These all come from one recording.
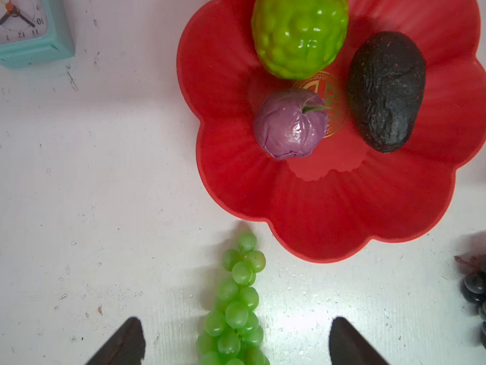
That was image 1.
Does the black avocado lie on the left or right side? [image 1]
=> Right
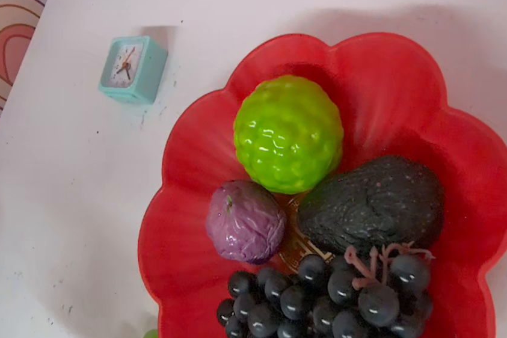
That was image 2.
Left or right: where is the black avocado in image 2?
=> Right
